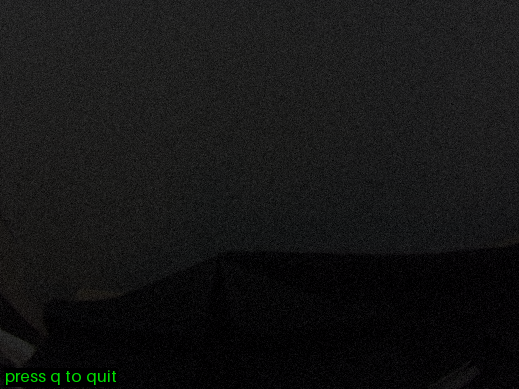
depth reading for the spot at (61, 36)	8.9 inches.
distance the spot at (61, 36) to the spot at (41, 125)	6.1 inches.
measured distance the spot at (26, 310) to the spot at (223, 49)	47.8 inches.
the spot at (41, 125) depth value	11.5 inches.
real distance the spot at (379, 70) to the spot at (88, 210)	20.1 inches.
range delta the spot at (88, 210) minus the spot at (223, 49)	4.5 inches.
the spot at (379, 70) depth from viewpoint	11.0 inches.
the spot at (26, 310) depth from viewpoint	25.9 inches.
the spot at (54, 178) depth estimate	13.6 inches.
